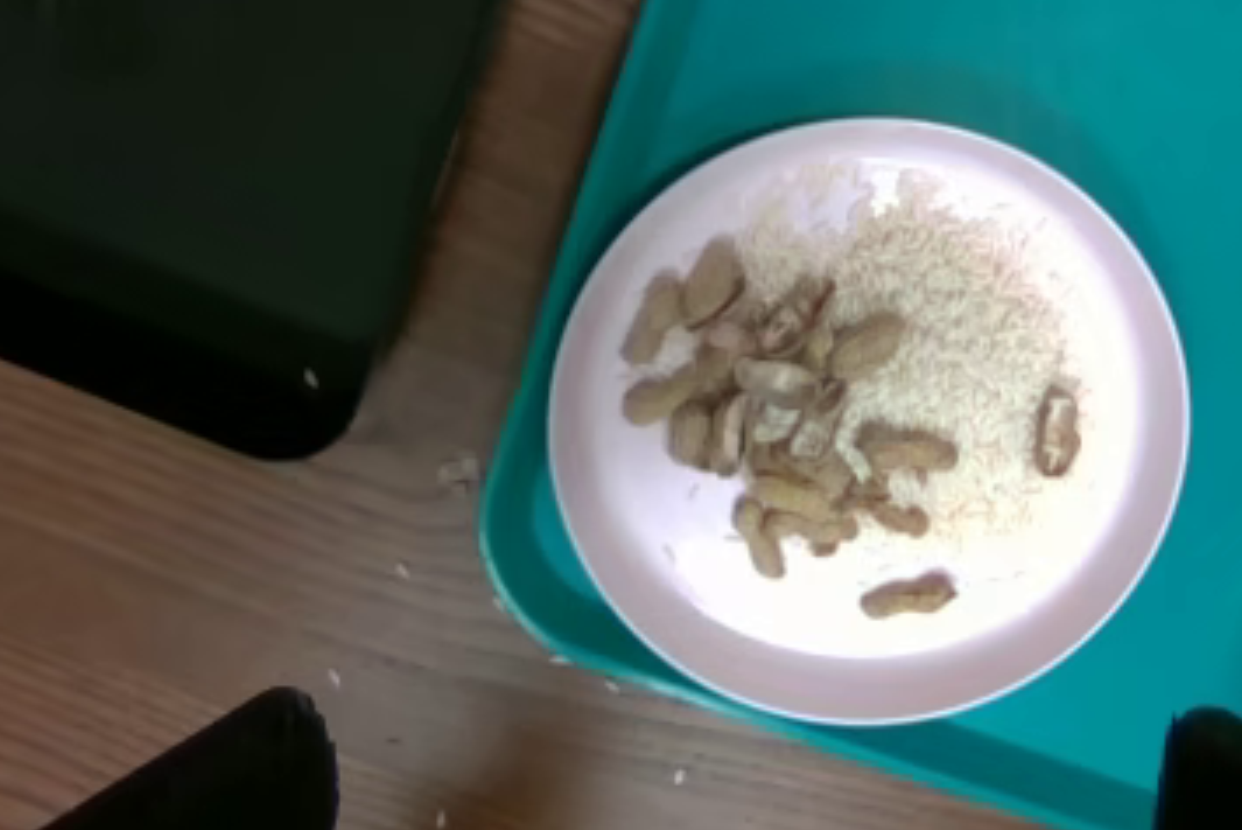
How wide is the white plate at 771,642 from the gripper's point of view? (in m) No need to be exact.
0.19 m.

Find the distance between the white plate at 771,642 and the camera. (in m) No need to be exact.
0.36 m.

